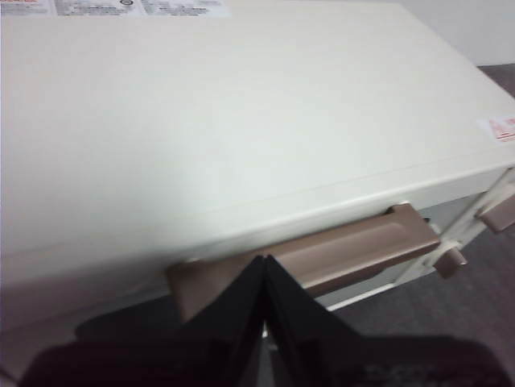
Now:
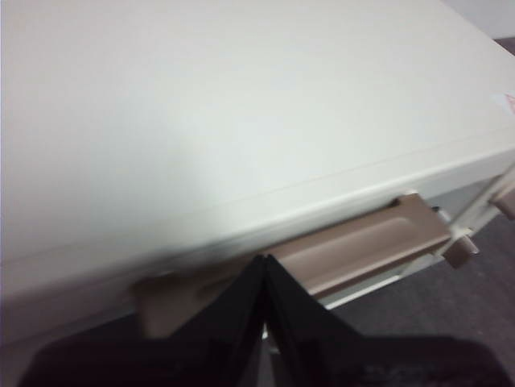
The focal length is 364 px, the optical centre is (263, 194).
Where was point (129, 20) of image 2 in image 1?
[161, 45]
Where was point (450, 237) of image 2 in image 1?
[439, 243]
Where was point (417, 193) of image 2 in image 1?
[409, 203]
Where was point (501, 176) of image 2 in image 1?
[486, 192]
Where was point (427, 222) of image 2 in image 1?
[419, 227]
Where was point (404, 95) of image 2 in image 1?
[400, 118]
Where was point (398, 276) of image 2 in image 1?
[392, 284]
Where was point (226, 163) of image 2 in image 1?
[246, 171]
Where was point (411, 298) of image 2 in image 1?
[404, 307]
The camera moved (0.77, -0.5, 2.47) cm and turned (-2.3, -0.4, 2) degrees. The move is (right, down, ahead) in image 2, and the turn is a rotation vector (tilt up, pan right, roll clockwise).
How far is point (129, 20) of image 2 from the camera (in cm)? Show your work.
Same point in image 1: (161, 45)
Lens distortion: small
Corrected for the turn = (161, 45) rotated by (2.3, 0.4, -2) degrees = (157, 32)
Parallax in x = 157 - 129 = 28 px
Pixels from centre = 157 - 263 = -106 px
Depth = (focal length * move right - pixels from centre * move ahead) / parallax = (364 * 0.77 - (-106) * 2.47) / 28 = (280.28 - (-261.82)) / 28 = 542.1 / 28 = 19.4 cm
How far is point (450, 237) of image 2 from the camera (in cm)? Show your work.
Same point in image 1: (439, 243)
Lens distortion: small
Corrected for the turn = (439, 243) rotated by (2.3, 0.4, -2) degrees = (443, 222)
Parallax in y = 222 - 237 = -15 px
Pixels from centre = 222 - 194 = 28 px
Depth = (focal length * move down - pixels from centre * move ahead) / parallax = (364 * (-0.5) - 28 * 2.47) / (-15) = (-182 - 69.16) / (-15) = -251.16 / (-15) = 16.7 cm
